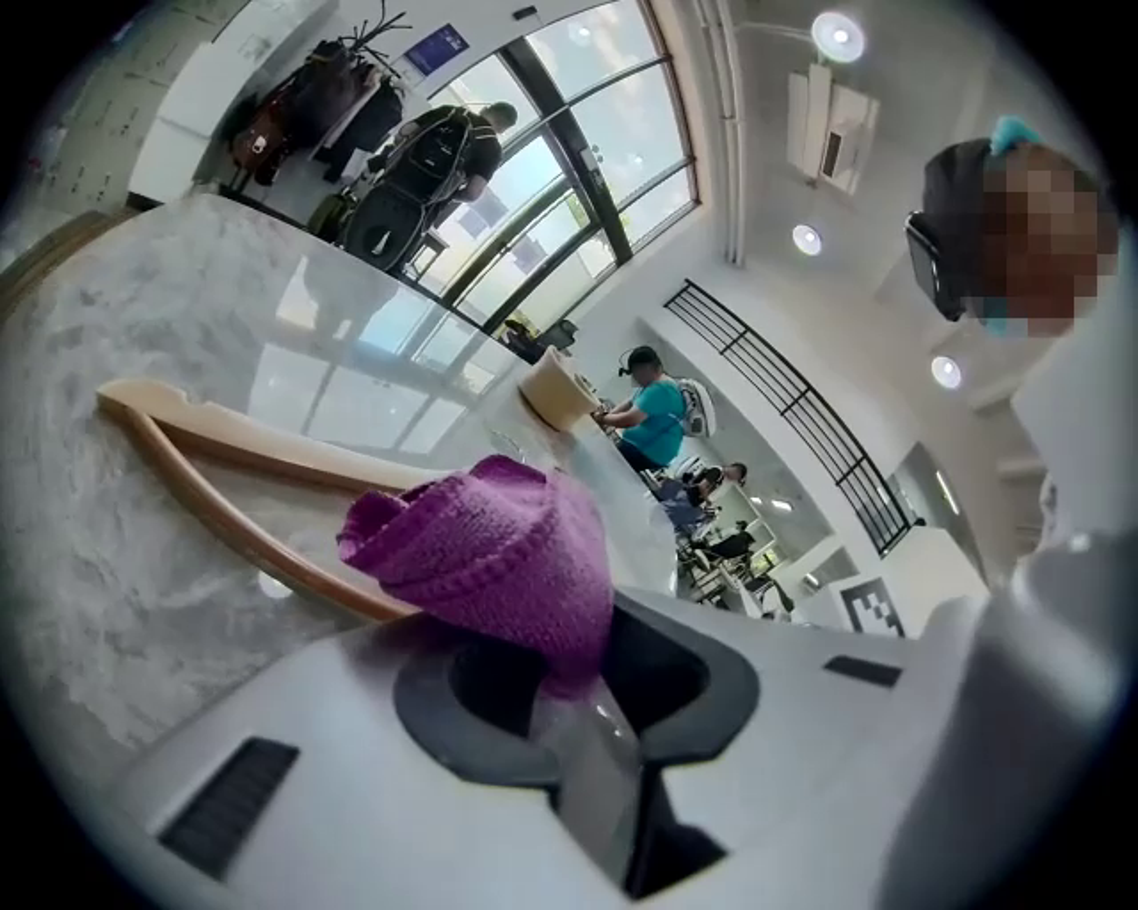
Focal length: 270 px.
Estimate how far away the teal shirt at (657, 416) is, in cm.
187.6
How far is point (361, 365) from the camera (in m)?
0.184
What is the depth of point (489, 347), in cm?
56.3
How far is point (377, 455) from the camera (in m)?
0.143
